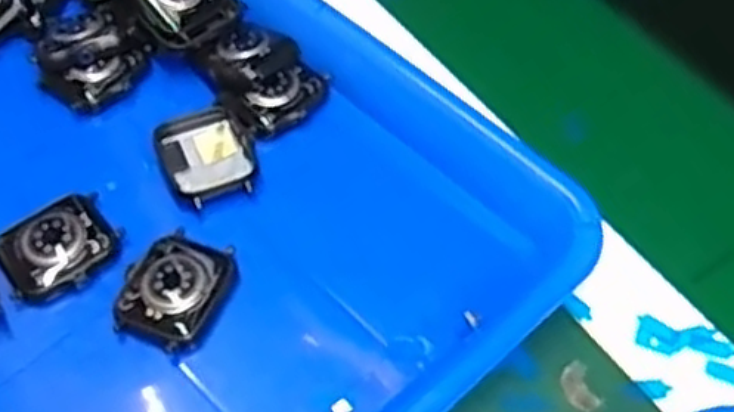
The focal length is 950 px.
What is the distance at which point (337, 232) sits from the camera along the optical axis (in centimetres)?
38.5

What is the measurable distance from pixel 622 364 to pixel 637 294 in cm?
3.2

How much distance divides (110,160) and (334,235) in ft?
0.343

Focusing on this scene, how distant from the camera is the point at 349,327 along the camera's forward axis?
0.360m

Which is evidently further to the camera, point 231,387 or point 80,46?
point 80,46

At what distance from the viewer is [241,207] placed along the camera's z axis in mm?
385

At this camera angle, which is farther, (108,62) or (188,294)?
(108,62)

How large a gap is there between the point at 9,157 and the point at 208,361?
14.0cm

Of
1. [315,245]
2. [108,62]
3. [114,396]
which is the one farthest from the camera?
[108,62]

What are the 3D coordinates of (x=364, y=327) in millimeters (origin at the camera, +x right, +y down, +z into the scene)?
(-1, 46, 360)

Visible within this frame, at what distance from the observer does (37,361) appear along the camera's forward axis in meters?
0.350

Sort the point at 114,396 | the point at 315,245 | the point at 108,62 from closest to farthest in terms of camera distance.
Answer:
the point at 114,396, the point at 315,245, the point at 108,62

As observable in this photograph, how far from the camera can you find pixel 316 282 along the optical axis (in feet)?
1.215

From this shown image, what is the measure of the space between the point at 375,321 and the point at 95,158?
14.4 cm

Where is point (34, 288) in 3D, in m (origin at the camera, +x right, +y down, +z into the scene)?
(-0.128, 0.032, 0.359)

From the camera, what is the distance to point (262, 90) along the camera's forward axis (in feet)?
1.353

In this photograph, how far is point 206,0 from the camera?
1.389 ft

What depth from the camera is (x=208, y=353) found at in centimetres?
34.8

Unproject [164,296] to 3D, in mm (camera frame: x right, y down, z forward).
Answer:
(-76, 34, 350)

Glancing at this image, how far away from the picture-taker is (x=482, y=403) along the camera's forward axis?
1.135ft

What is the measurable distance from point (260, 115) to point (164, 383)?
127 millimetres

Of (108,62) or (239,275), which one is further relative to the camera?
(108,62)

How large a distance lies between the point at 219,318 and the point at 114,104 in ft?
0.407
